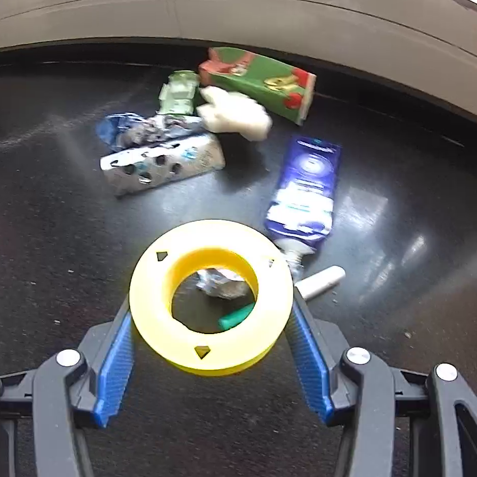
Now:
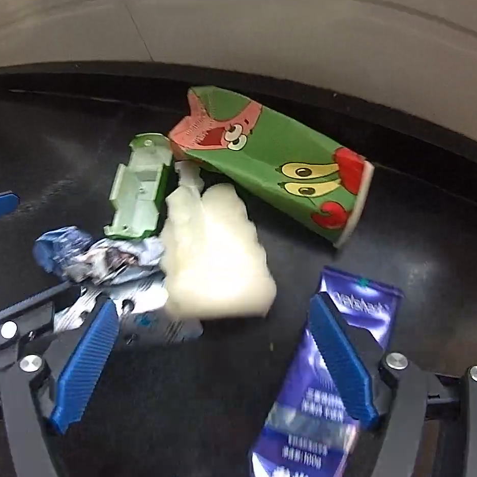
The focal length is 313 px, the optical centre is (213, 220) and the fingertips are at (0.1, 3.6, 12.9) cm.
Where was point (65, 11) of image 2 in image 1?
out of view
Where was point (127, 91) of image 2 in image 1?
[156, 58]
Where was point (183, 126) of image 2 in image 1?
[207, 64]
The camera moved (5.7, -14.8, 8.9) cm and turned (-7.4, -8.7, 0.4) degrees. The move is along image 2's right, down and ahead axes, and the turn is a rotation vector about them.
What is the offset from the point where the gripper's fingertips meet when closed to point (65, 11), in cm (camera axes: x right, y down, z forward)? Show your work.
In image 1: out of view, so can't triangulate
Estimated depth ≈ 20.3 cm
Right of the camera ≈ -12.9 cm
Down from the camera ≈ -18.2 cm
Offset = (right, down, depth) - fingertips = (-12.9, -18.2, 20.3) - (0.1, 3.6, 12.9) = (-13.0, -21.8, 7.4) cm
Between the fingers? no
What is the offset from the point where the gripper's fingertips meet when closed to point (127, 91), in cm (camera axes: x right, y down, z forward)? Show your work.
In image 1: (156, 58)
Lens distortion: too large to triangulate
Estimated depth ≈ 26.2 cm
Right of the camera ≈ -7.9 cm
Down from the camera ≈ -11.8 cm
Offset = (right, down, depth) - fingertips = (-7.9, -11.8, 26.2) - (0.1, 3.6, 12.9) = (-8.0, -15.4, 13.3) cm
Between the fingers? no
